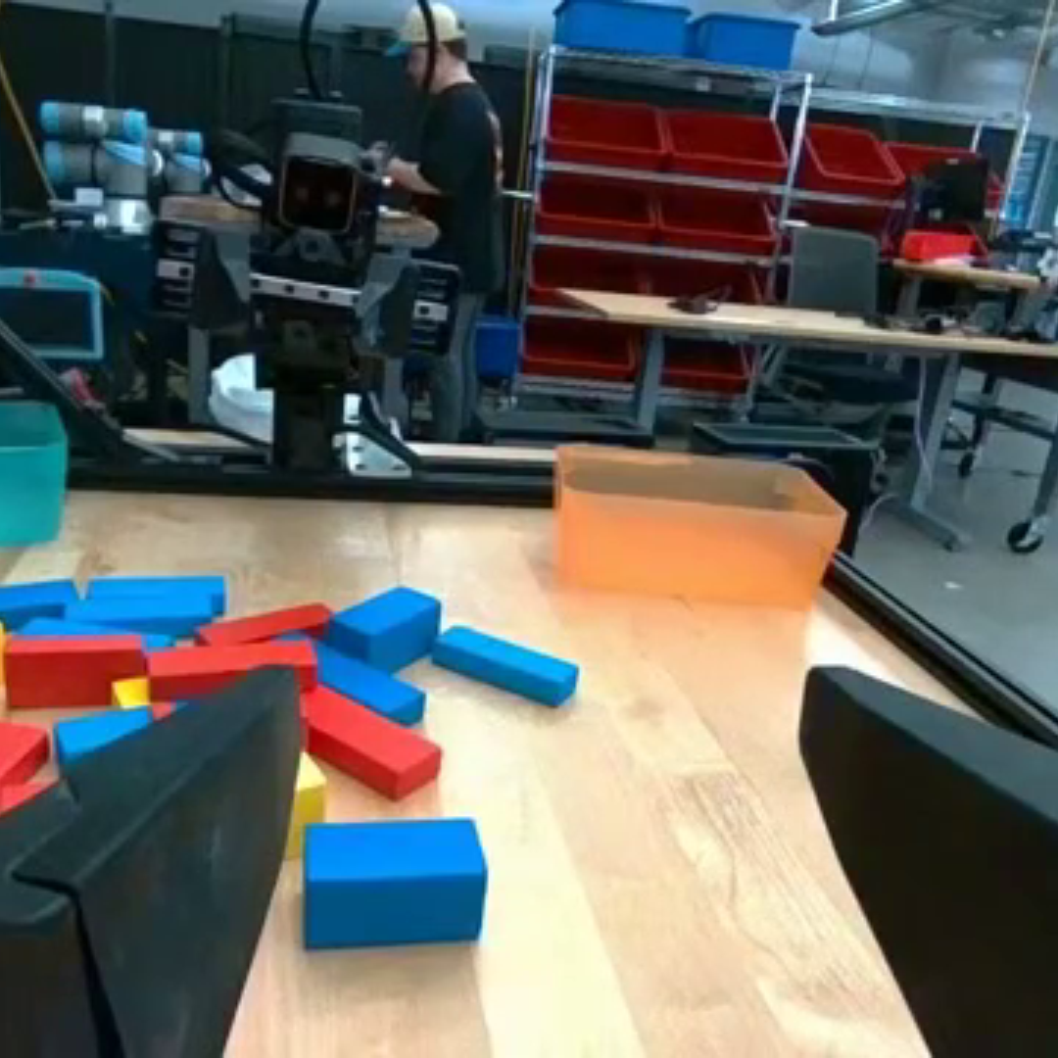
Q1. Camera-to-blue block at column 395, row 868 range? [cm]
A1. 31.4 cm

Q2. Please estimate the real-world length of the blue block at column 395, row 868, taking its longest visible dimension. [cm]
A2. 6.0 cm

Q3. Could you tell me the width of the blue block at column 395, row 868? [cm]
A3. 3.9 cm

